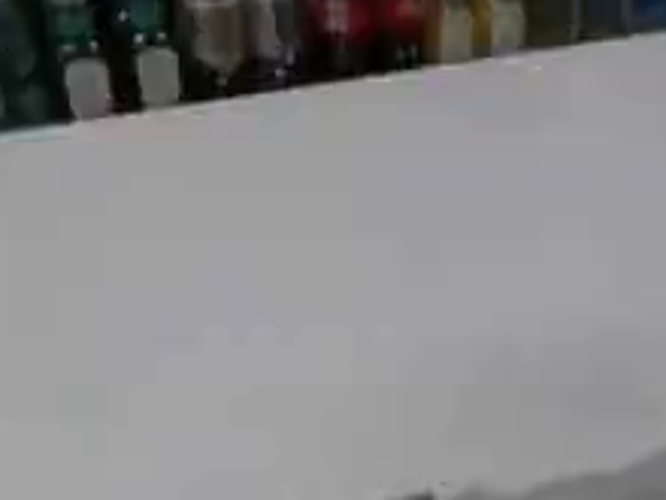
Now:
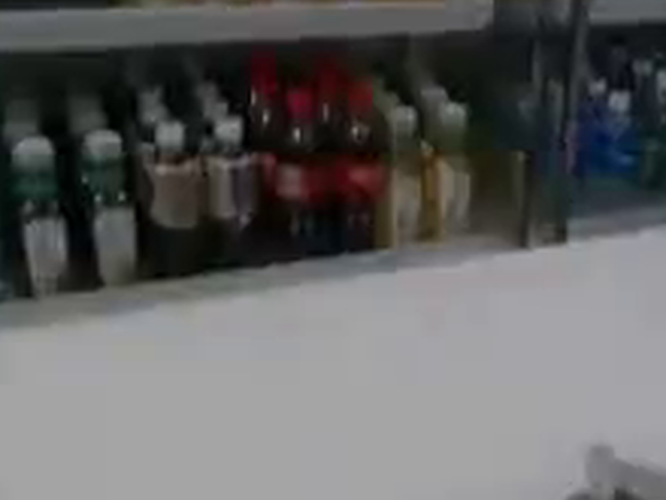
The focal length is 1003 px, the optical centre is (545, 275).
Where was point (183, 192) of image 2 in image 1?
[225, 28]
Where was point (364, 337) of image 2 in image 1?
[452, 131]
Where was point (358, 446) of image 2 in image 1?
[459, 241]
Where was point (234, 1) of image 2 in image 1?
out of view
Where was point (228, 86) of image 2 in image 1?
out of view
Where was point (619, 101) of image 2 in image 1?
out of view
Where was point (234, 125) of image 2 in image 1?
out of view
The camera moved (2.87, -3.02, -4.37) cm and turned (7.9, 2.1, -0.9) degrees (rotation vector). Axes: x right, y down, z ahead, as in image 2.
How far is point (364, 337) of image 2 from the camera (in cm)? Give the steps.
Match in image 1: (452, 131)
Lens distortion: small
Without the rotation = (452, 131) rotated by (-7.9, -2.1, 0.9) degrees = (417, 268)
Shift in y = 268 - 337 = -69 px
Pixels from centre = 268 - 275 = -7 px
Depth = (focal length · move down - pixels from centre · move ahead) / shift = (1003 · (-3.02) - (-7) · (-4.37)) / (-69) = (-3029.06 - 30.59) / (-69) = -3059.65 / (-69) = 44.3 cm
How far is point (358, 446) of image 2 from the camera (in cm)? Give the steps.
Match in image 1: (459, 241)
Lens distortion: small
Without the rotation = (459, 241) rotated by (-7.9, -2.1, 0.9) degrees = (421, 378)
Shift in y = 378 - 446 = -68 px
Pixels from centre = 378 - 275 = 103 px
Depth = (focal length · move down - pixels from centre · move ahead) / shift = (1003 · (-3.02) - 103 · (-4.37)) / (-68) = (-3029.06 - (-450.11)) / (-68) = -2578.95 / (-68) = 37.9 cm
